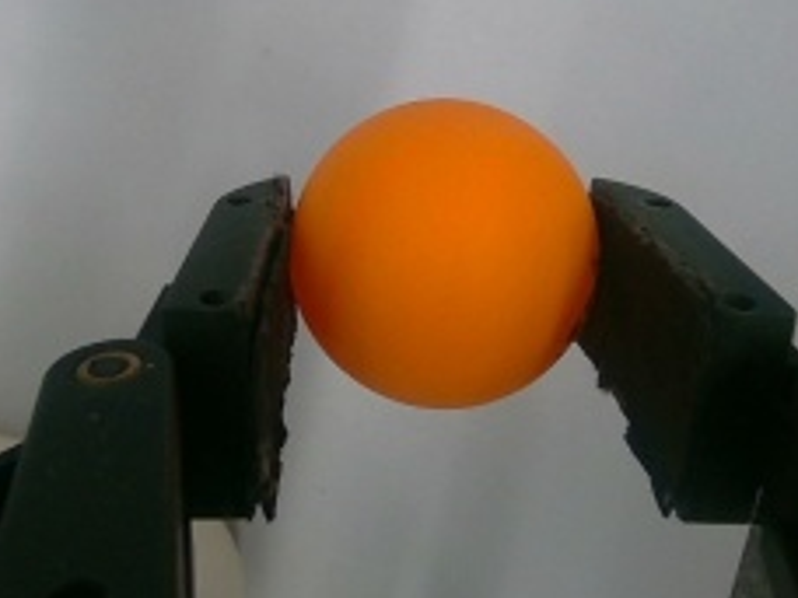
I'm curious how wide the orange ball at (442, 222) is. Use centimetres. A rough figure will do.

Roughly 3 centimetres

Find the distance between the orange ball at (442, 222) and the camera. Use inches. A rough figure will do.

Roughly 3 inches

